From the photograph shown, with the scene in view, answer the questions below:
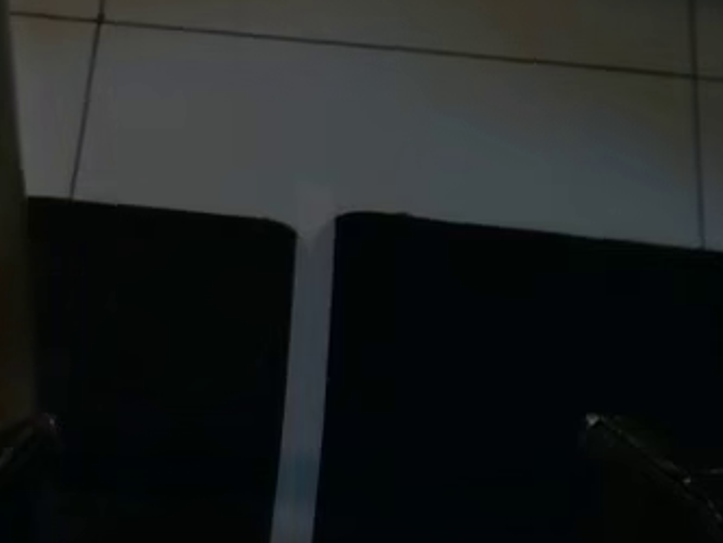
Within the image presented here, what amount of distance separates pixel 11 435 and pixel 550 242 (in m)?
0.750

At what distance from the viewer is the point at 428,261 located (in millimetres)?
774

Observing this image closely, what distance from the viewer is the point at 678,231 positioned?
33.59 inches

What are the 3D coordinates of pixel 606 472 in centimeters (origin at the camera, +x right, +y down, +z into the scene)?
(3.0, 2.5, 11.0)

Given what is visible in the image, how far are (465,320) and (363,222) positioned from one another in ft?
0.400

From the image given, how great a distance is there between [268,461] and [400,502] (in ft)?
0.353

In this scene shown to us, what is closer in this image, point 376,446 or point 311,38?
point 376,446

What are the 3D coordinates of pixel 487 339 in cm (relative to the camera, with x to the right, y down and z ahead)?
(10.5, 5.8, 75.2)

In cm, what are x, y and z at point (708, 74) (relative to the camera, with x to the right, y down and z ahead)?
(33.7, -18.9, 91.9)

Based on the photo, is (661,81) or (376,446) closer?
(376,446)

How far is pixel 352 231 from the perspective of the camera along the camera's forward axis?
0.774 m

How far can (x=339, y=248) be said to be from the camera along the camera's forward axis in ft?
2.507

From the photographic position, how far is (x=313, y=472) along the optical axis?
0.680 m

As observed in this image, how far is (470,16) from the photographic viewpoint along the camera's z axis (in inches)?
35.28

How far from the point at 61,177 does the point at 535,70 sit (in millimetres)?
457

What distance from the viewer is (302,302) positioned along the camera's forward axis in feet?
2.422

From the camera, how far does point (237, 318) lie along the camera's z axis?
720 millimetres

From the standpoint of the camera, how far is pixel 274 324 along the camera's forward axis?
724 millimetres

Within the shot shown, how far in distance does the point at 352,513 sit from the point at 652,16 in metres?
0.585

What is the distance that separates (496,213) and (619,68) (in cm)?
21.2

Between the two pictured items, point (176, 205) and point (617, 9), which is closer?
point (176, 205)
